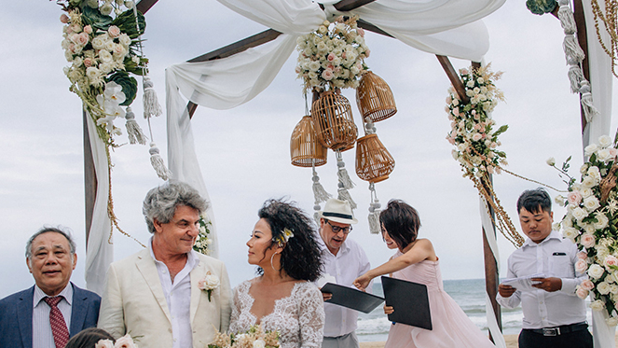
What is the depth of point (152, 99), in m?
4.81
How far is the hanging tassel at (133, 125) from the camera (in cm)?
475.0
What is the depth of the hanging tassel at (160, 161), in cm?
505.9
